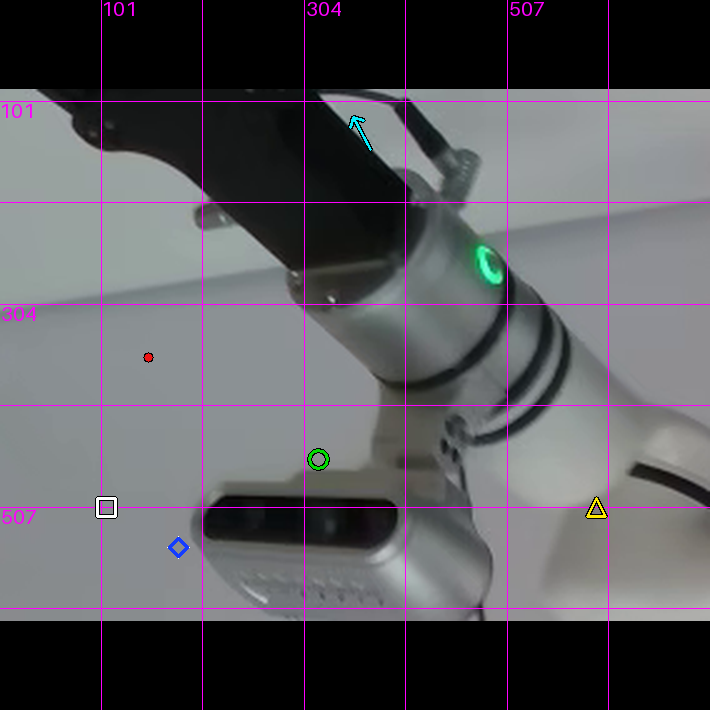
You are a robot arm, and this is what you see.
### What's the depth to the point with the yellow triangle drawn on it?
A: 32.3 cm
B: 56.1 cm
B

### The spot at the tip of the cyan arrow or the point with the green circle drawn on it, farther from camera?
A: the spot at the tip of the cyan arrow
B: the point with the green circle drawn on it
B

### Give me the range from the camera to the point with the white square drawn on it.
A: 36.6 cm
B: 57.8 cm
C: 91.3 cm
C

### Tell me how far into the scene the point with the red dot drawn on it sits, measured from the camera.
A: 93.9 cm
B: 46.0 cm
A

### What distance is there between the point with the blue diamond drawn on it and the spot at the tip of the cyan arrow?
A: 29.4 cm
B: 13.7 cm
A

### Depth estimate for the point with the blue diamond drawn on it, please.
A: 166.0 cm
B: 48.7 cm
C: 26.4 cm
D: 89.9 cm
D

